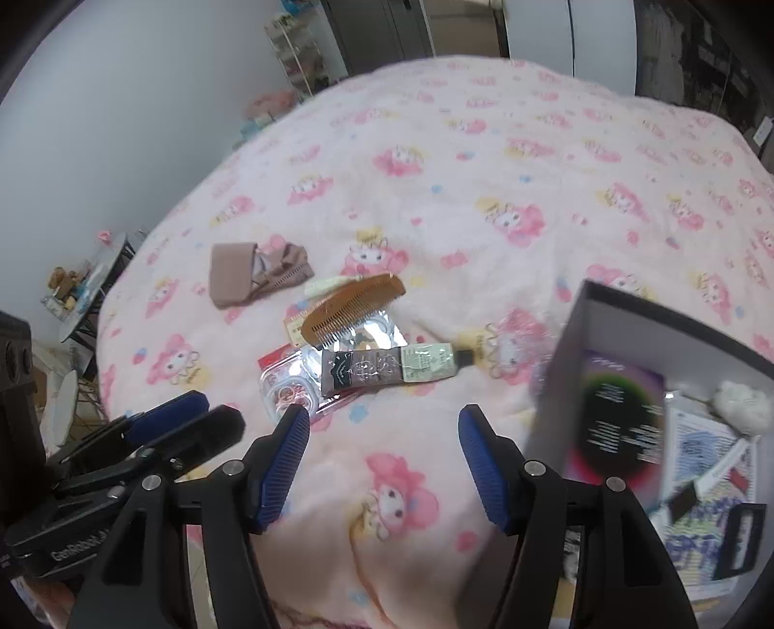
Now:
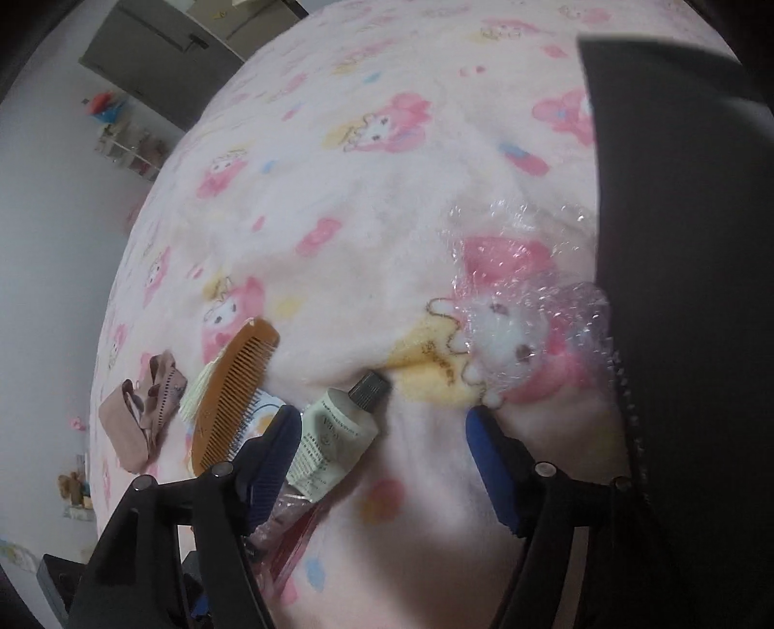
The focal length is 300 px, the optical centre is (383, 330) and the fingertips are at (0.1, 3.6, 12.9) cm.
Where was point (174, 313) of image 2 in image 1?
[323, 228]
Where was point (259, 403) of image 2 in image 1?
[375, 317]
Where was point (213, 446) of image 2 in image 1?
[331, 322]
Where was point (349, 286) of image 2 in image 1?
[457, 294]
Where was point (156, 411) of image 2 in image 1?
[278, 277]
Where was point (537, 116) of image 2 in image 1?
[588, 271]
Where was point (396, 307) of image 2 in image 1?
[473, 318]
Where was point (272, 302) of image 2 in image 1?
[409, 272]
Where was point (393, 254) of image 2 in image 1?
[483, 293]
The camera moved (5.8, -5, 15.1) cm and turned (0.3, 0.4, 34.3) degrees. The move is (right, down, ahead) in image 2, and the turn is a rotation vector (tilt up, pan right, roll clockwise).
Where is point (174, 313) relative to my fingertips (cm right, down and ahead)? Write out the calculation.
Same point in image 1: (323, 228)
Lens distortion: too large to triangulate
Depth by eye ≈ 25.2 cm
Right of the camera ≈ -21.4 cm
Down from the camera ≈ -1.8 cm
Offset = (right, down, depth) − fingertips = (-21.4, -1.8, 25.2) − (0.1, 3.6, 12.9) = (-21.5, -5.4, 12.3) cm
Would closing now pinch that exact spot? no
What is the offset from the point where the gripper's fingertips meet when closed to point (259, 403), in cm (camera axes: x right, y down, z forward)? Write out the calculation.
Same point in image 1: (375, 317)
Lens distortion: too large to triangulate
Depth by eye ≈ 16.6 cm
Right of the camera ≈ -7.5 cm
Down from the camera ≈ 4.4 cm
Offset = (right, down, depth) − fingertips = (-7.5, 4.4, 16.6) − (0.1, 3.6, 12.9) = (-7.6, 0.8, 3.7) cm
Would closing now pinch that exact spot? no
